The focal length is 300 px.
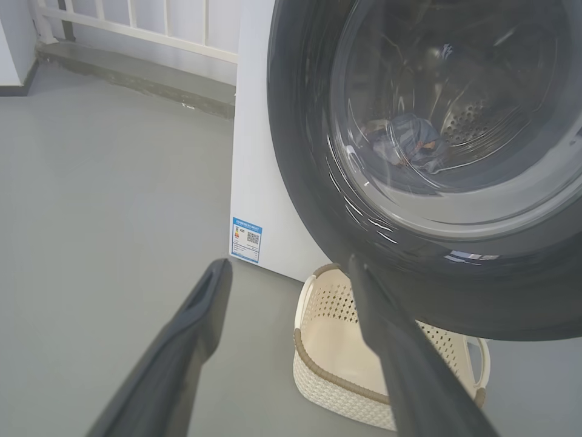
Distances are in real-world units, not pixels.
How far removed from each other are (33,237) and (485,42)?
0.898m

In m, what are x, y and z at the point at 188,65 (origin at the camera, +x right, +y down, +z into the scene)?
(-0.434, -0.651, 1.240)

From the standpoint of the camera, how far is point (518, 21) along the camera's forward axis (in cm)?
31.4

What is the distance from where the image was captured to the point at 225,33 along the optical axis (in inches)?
42.26

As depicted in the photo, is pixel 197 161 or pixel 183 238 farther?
pixel 197 161

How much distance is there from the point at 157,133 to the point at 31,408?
33.06 inches

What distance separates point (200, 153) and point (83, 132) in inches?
15.44

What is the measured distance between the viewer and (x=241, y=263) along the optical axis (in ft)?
2.224

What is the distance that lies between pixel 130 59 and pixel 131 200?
2.972 feet

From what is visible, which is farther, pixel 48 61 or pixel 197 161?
pixel 48 61

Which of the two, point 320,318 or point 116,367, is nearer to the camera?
point 116,367

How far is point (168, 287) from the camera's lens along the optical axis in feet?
1.959

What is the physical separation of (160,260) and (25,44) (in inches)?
48.11

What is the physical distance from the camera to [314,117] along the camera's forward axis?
411 millimetres

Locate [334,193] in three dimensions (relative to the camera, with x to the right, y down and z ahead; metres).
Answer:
(0.068, -0.038, 0.449)

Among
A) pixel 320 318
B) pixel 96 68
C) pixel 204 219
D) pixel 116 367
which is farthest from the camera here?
pixel 96 68

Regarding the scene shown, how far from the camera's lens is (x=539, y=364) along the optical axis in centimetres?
58.0

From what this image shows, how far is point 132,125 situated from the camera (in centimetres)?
103.0

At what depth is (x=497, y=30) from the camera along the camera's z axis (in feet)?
1.084

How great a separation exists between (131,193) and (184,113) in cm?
51.5

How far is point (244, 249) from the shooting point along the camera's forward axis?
2.087 feet

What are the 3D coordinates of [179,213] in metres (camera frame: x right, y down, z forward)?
(-0.287, -0.010, 0.766)

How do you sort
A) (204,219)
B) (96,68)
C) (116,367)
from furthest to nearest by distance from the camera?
(96,68)
(204,219)
(116,367)
